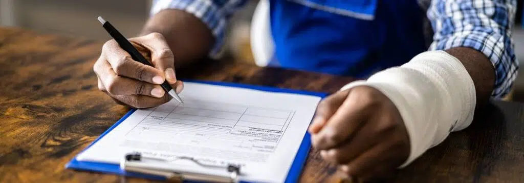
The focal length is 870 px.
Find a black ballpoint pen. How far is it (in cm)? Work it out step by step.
Pixel: (134, 54)
Edges: (99, 16), (182, 103)
Size in pixels = sqrt((182 - 99)^2 + (103 - 16)^2) = 120 px
Real size ≈ 13.7 cm
Distance from the camera = focal length * real size / size in pixels = 870 * 13.7 / 120 = 99.3 cm
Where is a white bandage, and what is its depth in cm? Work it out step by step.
Pixel: (428, 97)
Edges: (385, 69), (468, 124)
Size in pixels = sqrt((468 - 385)^2 + (124 - 69)^2) = 100 px
Real size ≈ 9.9 cm
Distance from the camera = focal length * real size / size in pixels = 870 * 9.9 / 100 = 86.1 cm
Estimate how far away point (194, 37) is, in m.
1.209
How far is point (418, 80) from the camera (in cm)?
85.3
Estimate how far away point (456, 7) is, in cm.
114.7
